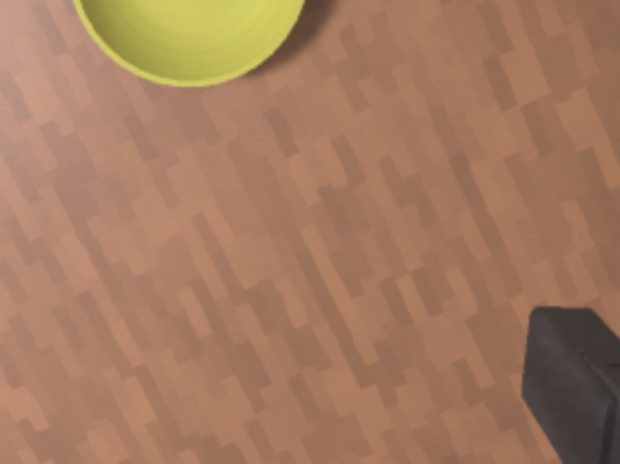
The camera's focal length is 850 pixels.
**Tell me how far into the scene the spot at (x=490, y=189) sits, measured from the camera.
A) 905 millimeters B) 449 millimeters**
B) 449 millimeters

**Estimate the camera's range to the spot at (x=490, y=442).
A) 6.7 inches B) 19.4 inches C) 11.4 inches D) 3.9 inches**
B) 19.4 inches

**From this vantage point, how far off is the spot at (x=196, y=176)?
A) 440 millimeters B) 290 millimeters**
A) 440 millimeters

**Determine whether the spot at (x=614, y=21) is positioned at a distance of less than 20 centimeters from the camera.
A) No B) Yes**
A) No

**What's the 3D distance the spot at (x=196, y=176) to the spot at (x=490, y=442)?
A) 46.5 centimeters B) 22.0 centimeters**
B) 22.0 centimeters

